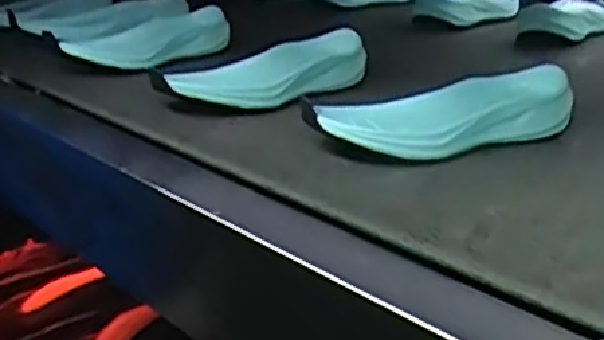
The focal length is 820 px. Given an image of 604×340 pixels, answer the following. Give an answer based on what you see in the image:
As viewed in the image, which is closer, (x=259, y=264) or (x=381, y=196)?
(x=381, y=196)

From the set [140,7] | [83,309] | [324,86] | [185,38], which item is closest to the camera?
[324,86]

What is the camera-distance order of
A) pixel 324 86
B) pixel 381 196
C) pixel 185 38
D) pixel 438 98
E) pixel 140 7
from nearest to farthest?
pixel 381 196, pixel 438 98, pixel 324 86, pixel 185 38, pixel 140 7

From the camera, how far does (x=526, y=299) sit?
0.37 m

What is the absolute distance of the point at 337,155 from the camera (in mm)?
566

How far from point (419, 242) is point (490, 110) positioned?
0.18 m

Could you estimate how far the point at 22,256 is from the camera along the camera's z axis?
1410 mm

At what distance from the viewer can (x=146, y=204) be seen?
1161 mm

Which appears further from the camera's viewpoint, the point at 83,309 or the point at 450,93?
the point at 83,309

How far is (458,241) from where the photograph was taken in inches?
17.00

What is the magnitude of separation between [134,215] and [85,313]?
233mm

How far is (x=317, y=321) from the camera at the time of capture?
39.95 inches

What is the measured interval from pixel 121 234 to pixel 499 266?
87.1 centimetres

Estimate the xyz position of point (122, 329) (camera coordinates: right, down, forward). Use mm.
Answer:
(-258, 230, 1185)

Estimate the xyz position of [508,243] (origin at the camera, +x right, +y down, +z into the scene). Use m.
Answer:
(0.109, 0.039, 0.428)

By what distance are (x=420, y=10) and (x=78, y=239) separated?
1.850 feet

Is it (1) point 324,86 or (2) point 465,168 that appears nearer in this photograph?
(2) point 465,168

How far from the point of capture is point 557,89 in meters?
0.59

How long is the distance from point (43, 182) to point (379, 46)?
0.42 m

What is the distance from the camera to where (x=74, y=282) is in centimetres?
136.5

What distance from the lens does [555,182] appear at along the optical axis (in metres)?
0.51

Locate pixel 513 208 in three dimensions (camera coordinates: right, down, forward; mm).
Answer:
(123, 23, 471)

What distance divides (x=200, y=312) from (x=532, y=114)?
0.71 meters
